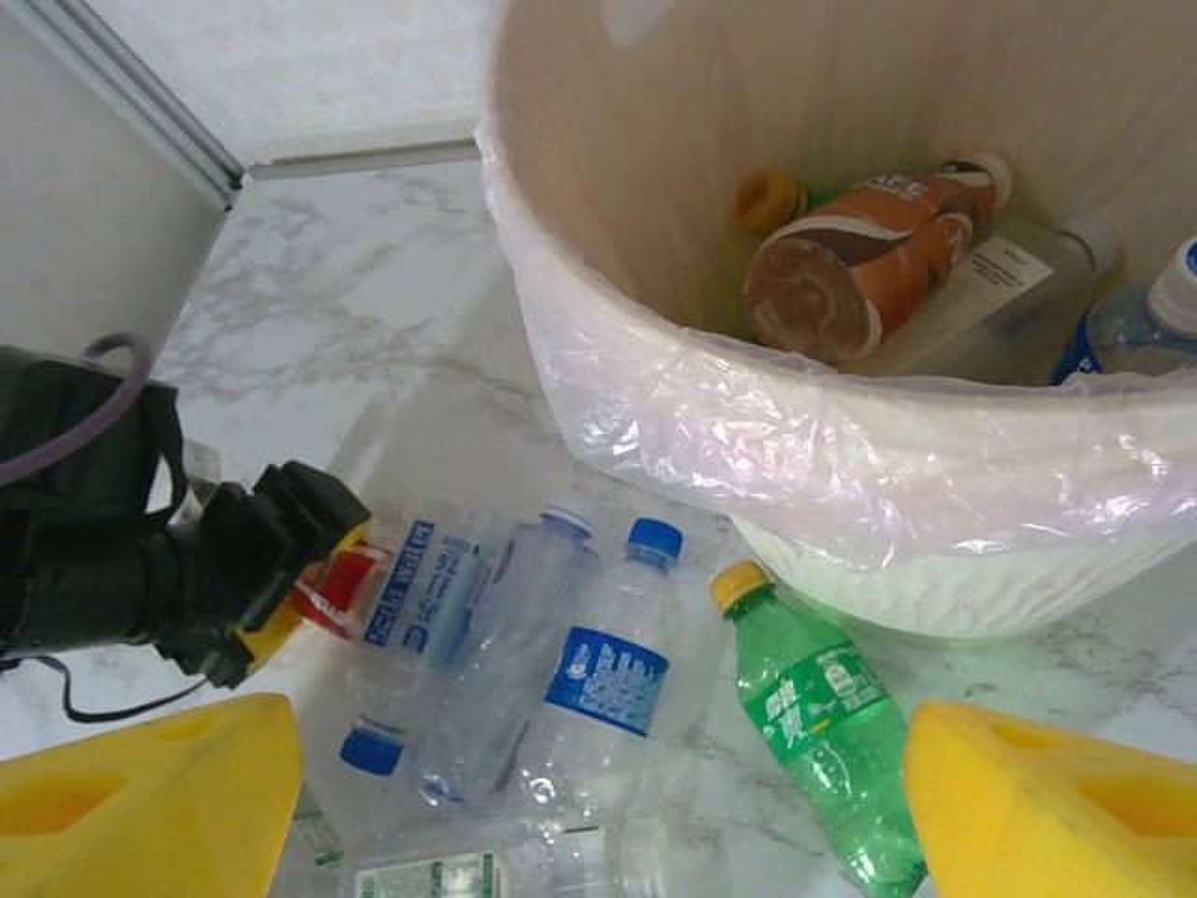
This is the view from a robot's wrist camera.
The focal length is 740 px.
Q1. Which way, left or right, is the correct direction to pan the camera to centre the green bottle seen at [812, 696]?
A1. right

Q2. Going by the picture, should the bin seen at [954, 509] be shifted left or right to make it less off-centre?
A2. left

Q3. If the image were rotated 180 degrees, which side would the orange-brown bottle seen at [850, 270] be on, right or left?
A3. left

